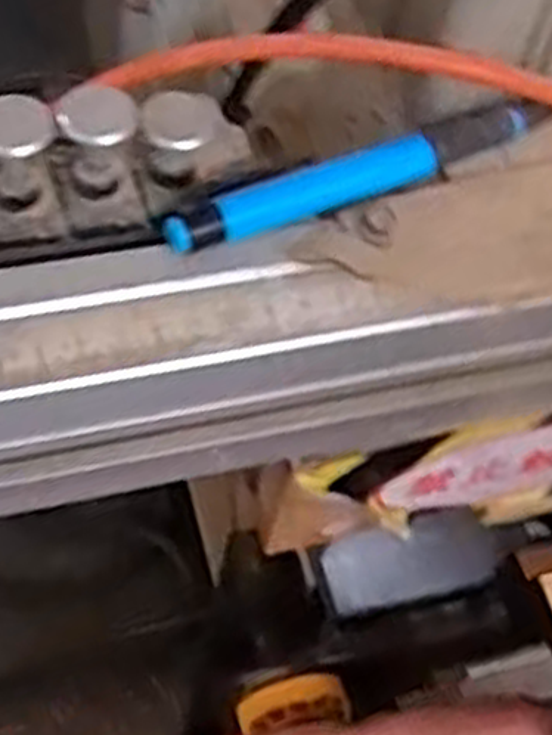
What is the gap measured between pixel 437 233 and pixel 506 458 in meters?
0.14

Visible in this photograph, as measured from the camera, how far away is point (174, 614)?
1.59 metres

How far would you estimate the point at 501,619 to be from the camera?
52.6 cm

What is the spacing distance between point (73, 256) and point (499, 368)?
13.8 centimetres

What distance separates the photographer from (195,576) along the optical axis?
162.0 centimetres

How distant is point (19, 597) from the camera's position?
1659 millimetres

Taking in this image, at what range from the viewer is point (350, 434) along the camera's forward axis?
1.176 feet

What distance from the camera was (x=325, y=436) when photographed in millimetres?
354

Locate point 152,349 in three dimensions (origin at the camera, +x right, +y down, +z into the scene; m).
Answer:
(-0.032, -0.005, 0.290)

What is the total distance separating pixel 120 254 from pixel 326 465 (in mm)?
115

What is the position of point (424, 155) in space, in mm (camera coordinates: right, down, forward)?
(41, -59, 309)

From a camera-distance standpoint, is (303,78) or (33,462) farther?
(303,78)

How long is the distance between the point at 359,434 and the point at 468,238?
82 millimetres

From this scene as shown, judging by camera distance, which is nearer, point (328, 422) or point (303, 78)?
point (328, 422)

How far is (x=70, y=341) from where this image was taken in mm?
284

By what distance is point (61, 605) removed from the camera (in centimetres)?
163.6

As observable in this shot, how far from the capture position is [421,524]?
546 mm

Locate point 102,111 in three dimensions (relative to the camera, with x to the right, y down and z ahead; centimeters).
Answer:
(-4.3, -6.4, 27.3)

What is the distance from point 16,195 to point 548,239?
0.15m
